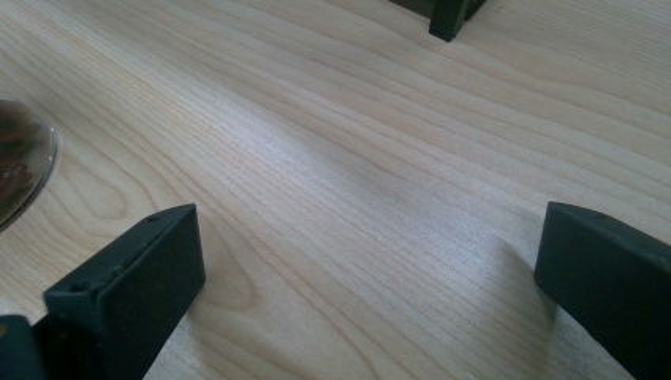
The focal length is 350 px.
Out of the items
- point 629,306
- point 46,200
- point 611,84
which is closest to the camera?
point 629,306

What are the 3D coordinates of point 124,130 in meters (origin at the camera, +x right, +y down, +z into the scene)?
(-0.074, -0.021, 0.120)

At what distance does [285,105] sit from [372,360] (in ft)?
0.286

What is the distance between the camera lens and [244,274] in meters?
0.097

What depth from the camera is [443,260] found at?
0.098 m

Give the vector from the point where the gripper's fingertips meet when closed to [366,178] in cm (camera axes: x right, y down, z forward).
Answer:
(0.1, -1.0, -0.2)

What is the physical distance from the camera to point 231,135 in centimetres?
11.9

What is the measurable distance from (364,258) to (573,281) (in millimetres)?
50

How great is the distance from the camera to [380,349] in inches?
3.46

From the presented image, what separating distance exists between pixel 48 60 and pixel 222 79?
7.2cm

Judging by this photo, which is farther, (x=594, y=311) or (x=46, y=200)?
(x=46, y=200)

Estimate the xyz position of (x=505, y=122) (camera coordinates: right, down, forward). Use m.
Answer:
(0.060, -0.024, 0.120)

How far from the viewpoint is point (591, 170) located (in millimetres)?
111

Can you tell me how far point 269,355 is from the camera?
0.286 feet

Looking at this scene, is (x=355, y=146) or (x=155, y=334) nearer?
(x=155, y=334)

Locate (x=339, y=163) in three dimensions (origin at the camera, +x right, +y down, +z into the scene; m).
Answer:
(0.001, -0.008, 0.113)

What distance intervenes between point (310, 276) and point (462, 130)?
2.81 inches

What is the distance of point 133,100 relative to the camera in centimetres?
12.6

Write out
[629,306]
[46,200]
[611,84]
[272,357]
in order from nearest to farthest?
1. [629,306]
2. [272,357]
3. [46,200]
4. [611,84]

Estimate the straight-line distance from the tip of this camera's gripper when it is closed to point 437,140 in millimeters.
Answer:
35

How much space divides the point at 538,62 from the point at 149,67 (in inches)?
5.98

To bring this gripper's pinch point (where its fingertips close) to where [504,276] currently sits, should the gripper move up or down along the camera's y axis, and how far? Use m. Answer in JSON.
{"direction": "down", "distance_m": 0.018}

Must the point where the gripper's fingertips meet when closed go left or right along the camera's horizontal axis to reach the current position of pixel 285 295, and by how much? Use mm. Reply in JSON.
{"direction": "left", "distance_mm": 22}

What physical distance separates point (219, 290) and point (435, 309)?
5.9cm

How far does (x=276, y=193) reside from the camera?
108 mm

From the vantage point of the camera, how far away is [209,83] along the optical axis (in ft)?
0.425

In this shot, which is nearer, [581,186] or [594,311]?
[594,311]
